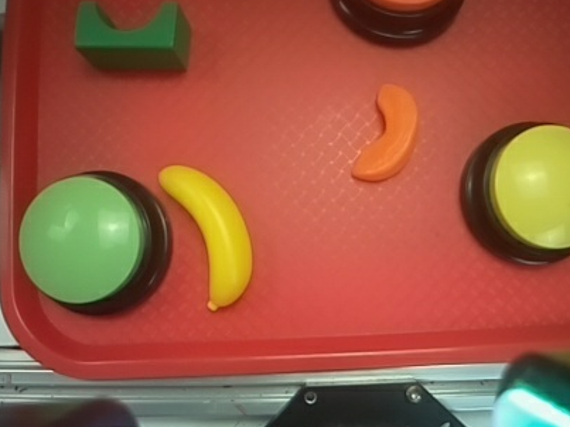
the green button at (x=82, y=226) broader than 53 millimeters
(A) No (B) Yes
(B) Yes
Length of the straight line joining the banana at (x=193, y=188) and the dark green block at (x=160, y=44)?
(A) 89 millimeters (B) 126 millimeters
(A) 89 millimeters
